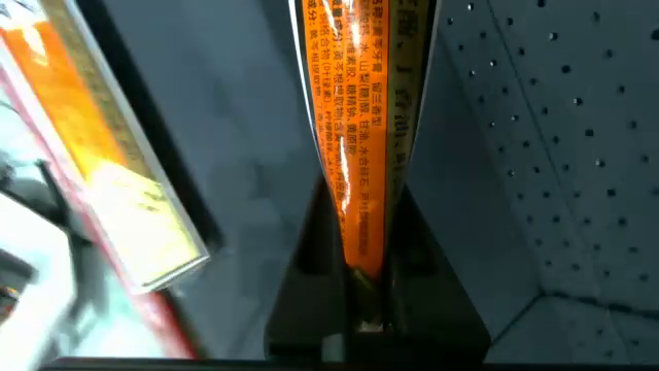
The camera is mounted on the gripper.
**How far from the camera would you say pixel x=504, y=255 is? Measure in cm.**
roughly 31.9 centimeters

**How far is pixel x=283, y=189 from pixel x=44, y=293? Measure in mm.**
roughly 803 millimeters

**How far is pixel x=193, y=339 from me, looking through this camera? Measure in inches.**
roughly 8.1 inches

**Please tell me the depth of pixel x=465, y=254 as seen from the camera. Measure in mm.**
roughly 300 millimeters

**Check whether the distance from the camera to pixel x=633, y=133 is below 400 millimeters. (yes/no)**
yes

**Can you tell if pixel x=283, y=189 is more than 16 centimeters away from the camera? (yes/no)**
yes

